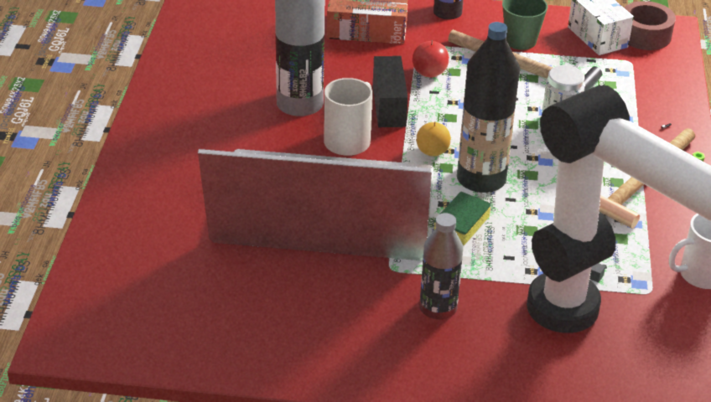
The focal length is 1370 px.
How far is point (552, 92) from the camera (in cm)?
246.8
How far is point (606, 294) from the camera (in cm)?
219.0
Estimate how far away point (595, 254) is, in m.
2.04
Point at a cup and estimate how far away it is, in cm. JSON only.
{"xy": [523, 22], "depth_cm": 266.9}
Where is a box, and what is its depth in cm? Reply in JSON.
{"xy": [367, 20], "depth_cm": 270.0}
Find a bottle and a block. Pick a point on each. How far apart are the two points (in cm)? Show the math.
Bottle: pixel (441, 270), depth ≈ 207.0 cm
Block: pixel (597, 272), depth ≈ 219.8 cm
Difference across the image ≈ 25.8 cm
Depth difference = 219.8 - 207.0 = 12.8 cm
Total distance = √(difference across the image² + depth difference²) = √(25.8² + 12.8²) = 28.8 cm
